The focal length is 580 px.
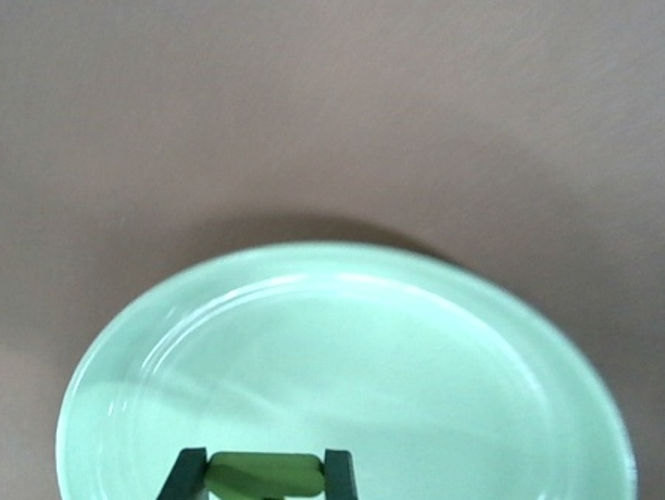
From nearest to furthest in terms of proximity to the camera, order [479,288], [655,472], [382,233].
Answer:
[479,288]
[382,233]
[655,472]

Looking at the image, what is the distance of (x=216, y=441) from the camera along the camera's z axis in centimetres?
21.5

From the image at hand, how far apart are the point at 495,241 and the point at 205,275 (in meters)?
0.092

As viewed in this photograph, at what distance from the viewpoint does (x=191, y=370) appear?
0.669 feet

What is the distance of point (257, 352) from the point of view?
0.201 metres

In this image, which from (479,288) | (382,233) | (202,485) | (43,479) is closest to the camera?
(202,485)

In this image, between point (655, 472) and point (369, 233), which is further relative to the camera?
point (655, 472)

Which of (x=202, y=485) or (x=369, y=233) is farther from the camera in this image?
(x=369, y=233)

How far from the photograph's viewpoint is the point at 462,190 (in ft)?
0.596

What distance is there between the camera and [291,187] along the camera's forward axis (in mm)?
185

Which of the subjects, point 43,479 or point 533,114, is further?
point 43,479

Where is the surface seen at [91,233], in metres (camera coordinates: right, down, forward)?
(-0.083, -0.006, 0.195)

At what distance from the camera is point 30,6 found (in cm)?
17.3

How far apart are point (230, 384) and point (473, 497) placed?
0.331 ft

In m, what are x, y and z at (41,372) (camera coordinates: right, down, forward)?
(-0.114, 0.048, 0.216)

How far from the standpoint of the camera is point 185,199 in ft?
0.621

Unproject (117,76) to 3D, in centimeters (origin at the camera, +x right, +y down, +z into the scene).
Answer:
(-6.7, -5.3, 17.8)

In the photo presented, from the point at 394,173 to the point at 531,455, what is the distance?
112 mm

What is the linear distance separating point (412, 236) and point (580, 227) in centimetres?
5.1

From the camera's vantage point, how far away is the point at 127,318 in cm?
17.5

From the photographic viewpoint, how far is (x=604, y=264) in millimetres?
186

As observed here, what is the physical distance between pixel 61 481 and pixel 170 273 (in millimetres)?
86

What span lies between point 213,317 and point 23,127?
0.088m
